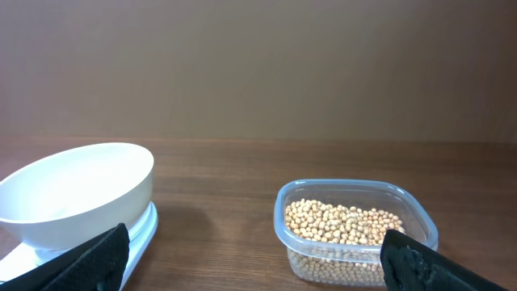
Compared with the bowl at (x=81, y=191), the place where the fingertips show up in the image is lower.
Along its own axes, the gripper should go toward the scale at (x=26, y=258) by 265 mm left and 172 mm down.
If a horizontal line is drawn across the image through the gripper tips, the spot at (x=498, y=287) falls below it.
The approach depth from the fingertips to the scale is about 144 mm.
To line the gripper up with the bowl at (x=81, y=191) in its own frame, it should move 245 mm left and 138 mm down.
